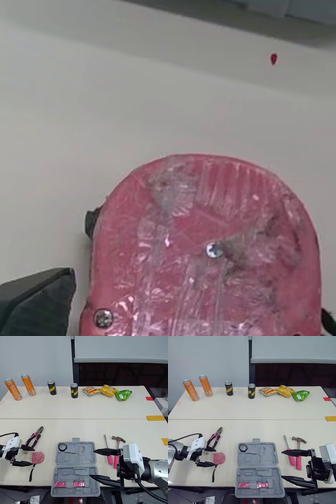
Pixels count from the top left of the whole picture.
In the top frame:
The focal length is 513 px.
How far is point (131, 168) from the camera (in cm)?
14.1
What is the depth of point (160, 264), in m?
0.115
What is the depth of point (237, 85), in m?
0.156
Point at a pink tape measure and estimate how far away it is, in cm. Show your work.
Position in the image: (204, 273)
Edge pixels: (89, 270), (321, 270)
Size in pixels = 321 − 89 = 232 px
True size ≈ 5.3 cm
Depth = focal length × true size ÷ size in pixels = 513 × 5.3 ÷ 232 = 11.7 cm
